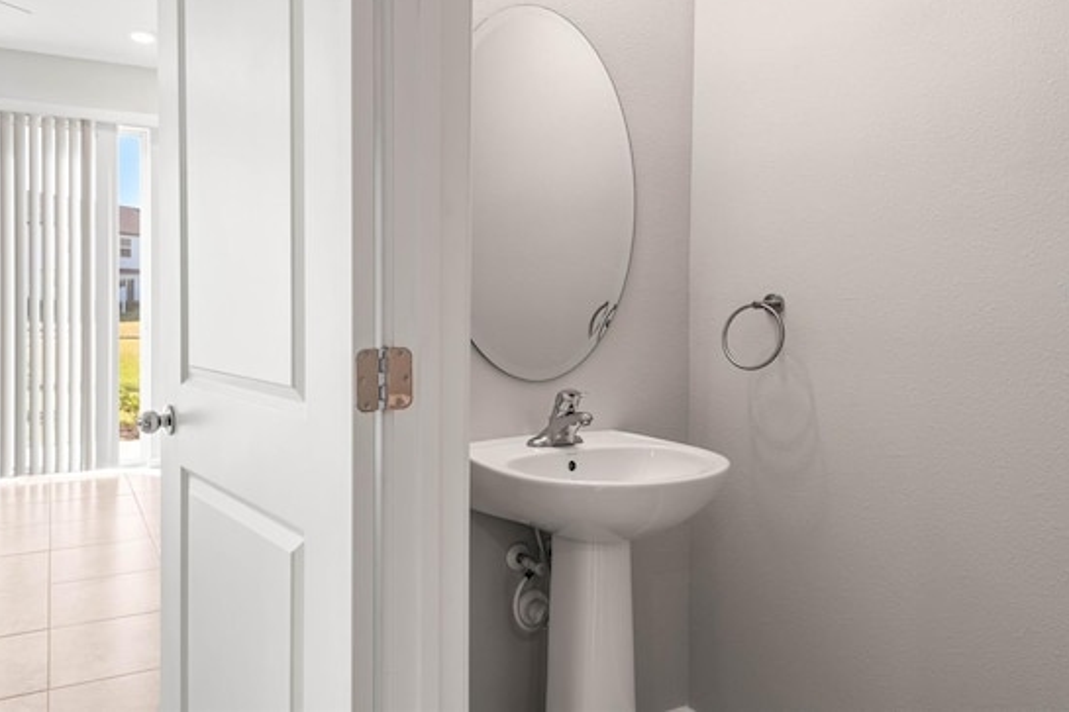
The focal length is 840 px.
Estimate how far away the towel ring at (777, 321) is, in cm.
199.0
